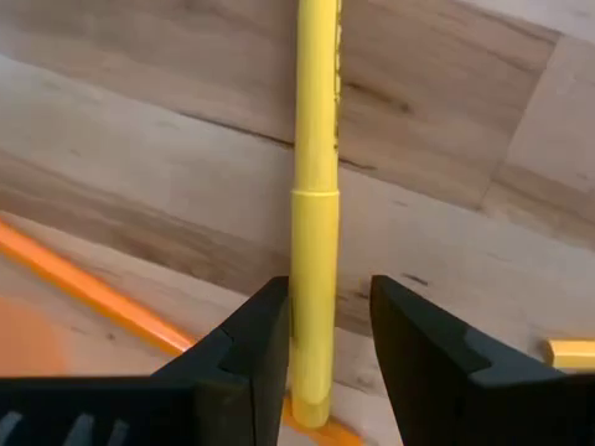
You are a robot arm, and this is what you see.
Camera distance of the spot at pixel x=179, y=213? approx. 11.3 centimeters
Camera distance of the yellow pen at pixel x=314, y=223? approx. 9.7 centimeters
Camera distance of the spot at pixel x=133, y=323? approx. 11.8 centimeters
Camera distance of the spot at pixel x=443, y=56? approx. 9.3 centimeters
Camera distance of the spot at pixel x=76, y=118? approx. 10.9 centimeters
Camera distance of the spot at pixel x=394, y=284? approx. 9.9 centimeters
